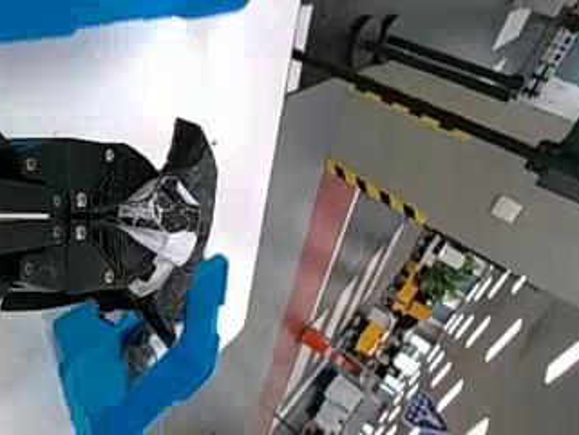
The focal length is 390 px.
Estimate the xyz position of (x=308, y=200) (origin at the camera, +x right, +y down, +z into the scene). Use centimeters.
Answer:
(14.2, -13.0, 297.5)

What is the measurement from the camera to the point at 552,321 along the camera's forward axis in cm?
547.6

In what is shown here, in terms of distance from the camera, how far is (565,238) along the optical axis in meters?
2.109

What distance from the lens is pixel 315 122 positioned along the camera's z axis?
242.7 centimetres

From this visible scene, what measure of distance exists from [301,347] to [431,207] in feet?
11.702

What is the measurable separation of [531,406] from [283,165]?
15.302ft

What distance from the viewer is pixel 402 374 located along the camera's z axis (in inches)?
318.19

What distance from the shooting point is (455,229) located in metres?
2.460

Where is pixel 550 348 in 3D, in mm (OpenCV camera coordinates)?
(3409, 1716, 5144)

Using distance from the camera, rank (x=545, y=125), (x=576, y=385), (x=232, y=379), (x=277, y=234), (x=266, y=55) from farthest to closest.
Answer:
(x=576, y=385) → (x=232, y=379) → (x=277, y=234) → (x=545, y=125) → (x=266, y=55)

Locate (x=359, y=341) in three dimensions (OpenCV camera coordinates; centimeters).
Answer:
(143.1, 256.1, 810.5)

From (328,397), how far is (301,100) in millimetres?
6956

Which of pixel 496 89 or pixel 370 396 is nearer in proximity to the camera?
pixel 496 89

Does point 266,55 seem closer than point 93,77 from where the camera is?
No

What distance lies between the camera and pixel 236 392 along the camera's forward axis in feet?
13.676

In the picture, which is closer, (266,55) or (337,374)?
(266,55)

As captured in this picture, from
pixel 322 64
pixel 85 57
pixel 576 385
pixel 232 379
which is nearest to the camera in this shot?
pixel 85 57

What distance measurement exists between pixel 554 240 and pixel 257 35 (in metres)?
2.262

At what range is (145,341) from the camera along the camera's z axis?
0.532 m

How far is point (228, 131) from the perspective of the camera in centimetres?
51.7

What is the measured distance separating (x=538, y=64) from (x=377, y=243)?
310.79 inches

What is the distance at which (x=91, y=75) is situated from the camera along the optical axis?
32.7cm

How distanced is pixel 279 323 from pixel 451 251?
6.953 m
